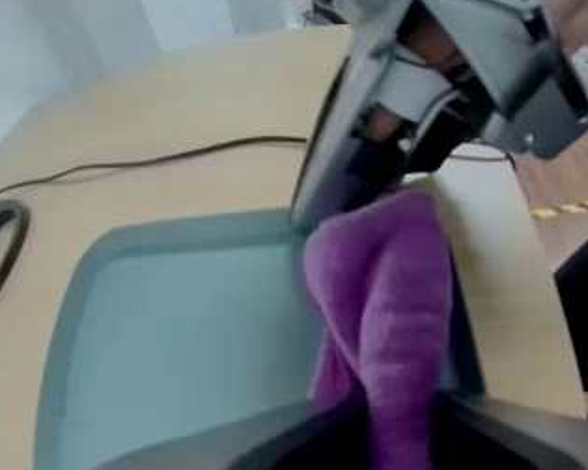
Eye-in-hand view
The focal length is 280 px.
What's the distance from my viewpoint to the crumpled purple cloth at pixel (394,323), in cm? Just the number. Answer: 9.4
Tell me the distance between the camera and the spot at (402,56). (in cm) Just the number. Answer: 7.8
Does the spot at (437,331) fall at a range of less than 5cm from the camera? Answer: no
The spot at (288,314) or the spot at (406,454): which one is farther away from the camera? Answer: spot at (288,314)
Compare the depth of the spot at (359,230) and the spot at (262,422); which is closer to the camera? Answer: spot at (262,422)
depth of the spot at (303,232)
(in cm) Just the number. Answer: 15.8
